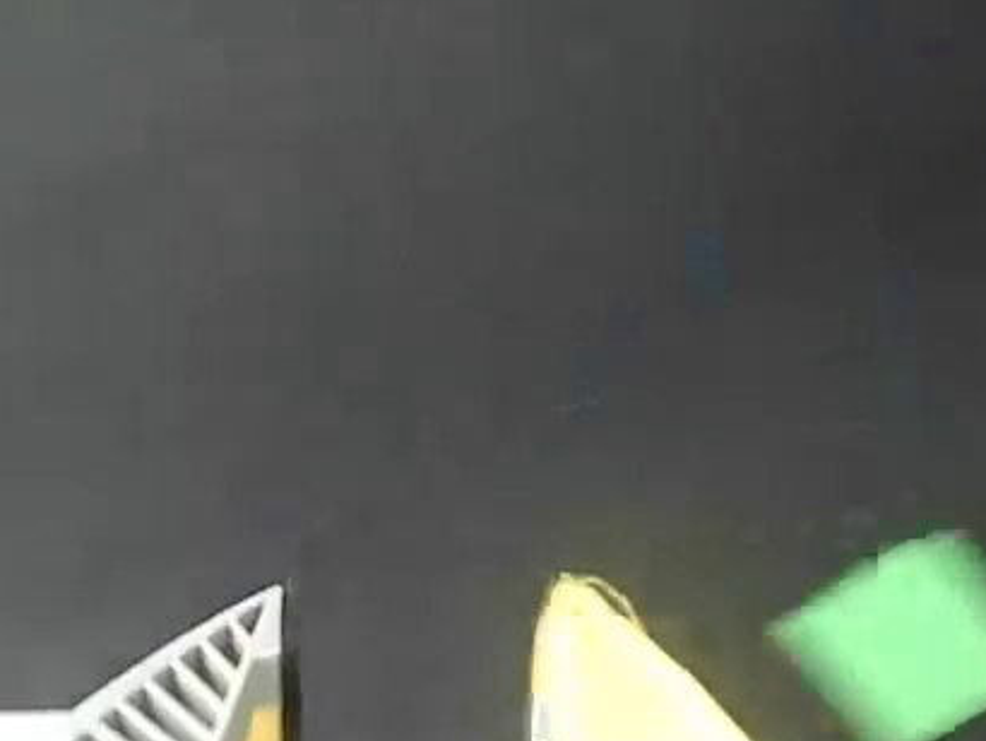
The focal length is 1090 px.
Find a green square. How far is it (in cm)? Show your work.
Pixel: (912, 638)
Edges: (860, 563), (968, 720)
Size in pixels = √((968 - 860)² + (720 - 563)²) = 191 px
Real size ≈ 4.0 cm
Distance = focal length × real size / size in pixels = 1090 × 4.0 / 191 = 22.8 cm
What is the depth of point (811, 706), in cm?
24.5
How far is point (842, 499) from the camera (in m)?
0.239
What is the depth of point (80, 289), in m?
0.280
